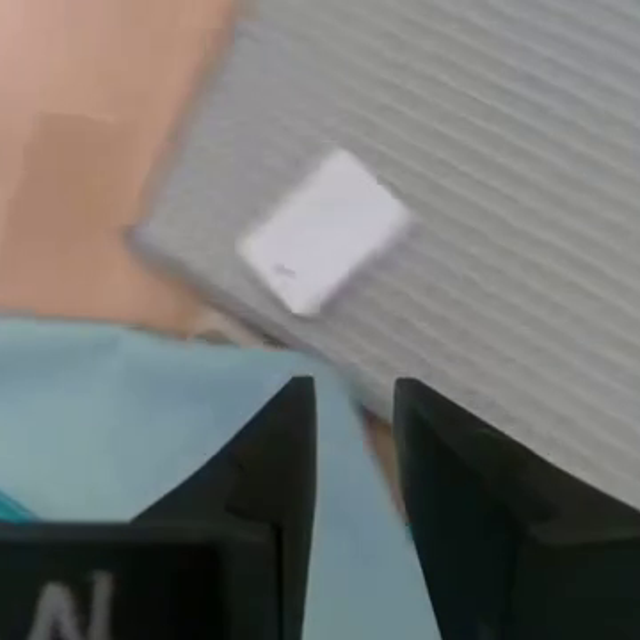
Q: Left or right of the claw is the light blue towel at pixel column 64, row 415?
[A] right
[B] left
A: [B]
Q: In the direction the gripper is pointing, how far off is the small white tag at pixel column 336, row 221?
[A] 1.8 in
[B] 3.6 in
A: [B]
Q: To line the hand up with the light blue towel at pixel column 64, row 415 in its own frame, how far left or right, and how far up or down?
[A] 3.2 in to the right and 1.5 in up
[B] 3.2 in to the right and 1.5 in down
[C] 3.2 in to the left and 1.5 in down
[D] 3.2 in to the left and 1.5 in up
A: [C]
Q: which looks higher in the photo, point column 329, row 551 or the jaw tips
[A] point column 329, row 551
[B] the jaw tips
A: [B]
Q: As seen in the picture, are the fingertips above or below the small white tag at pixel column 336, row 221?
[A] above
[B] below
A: [B]
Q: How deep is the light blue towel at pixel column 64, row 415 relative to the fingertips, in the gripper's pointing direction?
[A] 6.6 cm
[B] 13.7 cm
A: [A]
